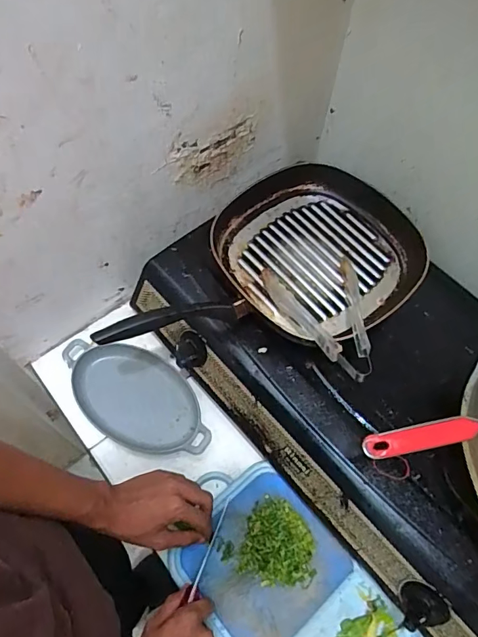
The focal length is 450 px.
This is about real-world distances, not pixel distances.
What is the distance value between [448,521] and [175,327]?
1.411 feet

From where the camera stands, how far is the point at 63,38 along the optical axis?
395 millimetres

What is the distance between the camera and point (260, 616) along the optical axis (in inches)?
21.97

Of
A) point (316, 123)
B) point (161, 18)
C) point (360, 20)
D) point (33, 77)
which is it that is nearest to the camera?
point (33, 77)

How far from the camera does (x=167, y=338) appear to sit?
2.241 ft

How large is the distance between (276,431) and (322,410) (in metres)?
0.071

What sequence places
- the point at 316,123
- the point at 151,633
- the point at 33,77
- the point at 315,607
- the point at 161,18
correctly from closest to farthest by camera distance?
the point at 33,77
the point at 161,18
the point at 151,633
the point at 315,607
the point at 316,123

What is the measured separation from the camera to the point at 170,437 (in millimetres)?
674

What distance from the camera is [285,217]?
0.679m

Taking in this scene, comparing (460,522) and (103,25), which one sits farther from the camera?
(460,522)

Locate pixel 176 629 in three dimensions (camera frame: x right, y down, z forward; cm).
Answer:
(-6.8, 33.8, 49.4)

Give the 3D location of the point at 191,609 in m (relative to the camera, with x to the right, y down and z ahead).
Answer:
(-0.054, 0.330, 0.515)

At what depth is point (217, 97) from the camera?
1.877 ft

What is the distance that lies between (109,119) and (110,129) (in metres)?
0.011

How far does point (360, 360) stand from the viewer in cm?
52.6

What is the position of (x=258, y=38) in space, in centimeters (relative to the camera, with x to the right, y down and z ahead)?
(2.3, -33.6, 54.5)

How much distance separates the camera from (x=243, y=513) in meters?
0.610

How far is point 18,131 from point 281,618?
61.9 cm

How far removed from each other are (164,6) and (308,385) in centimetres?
45.1

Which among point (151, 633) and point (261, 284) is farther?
point (261, 284)

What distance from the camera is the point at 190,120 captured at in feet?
1.870

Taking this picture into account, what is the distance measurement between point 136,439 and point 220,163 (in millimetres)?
425

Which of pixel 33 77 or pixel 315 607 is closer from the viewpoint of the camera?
pixel 33 77
